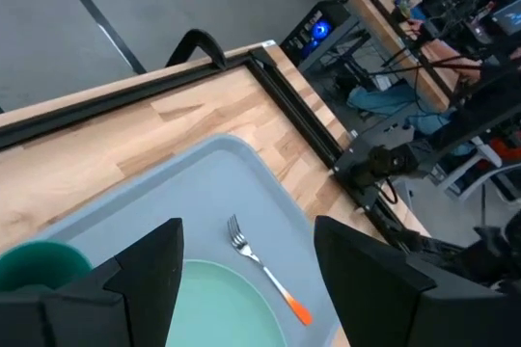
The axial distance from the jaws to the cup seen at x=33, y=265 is 11.9 cm.
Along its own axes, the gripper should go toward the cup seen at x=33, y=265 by 16.5 cm to the left and 10.2 cm down.
